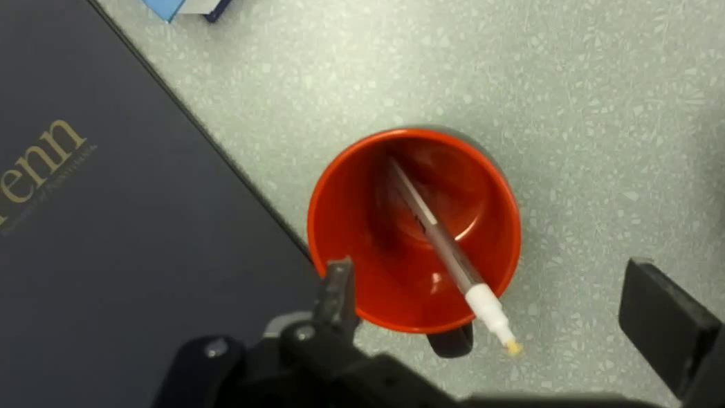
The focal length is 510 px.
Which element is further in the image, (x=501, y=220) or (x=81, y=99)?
(x=81, y=99)

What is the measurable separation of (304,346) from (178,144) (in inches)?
9.32

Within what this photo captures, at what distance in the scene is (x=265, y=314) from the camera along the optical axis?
0.323 meters

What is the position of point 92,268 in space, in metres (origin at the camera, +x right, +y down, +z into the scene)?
(-0.175, 0.042, 0.339)

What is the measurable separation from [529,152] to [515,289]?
3.15 inches

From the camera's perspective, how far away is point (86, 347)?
0.350 metres

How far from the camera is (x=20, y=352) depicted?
0.359 meters

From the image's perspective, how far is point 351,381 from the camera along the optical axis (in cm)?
9.1

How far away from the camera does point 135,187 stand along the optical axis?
1.065 ft

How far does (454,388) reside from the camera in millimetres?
314

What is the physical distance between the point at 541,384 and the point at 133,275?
0.266 metres

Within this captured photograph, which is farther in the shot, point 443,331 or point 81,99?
point 81,99

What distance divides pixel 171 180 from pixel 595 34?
254mm

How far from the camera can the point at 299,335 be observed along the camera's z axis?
114mm

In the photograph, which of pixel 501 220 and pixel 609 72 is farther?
pixel 609 72

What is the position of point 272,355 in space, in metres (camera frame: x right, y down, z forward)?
(-0.020, 0.034, 0.115)

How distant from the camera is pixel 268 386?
0.112m

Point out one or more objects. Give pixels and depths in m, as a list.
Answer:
- cup [348, 229]: 0.247 m
- table [636, 104]: 0.251 m
- folder [117, 243]: 0.333 m
- marker [451, 254]: 0.217 m
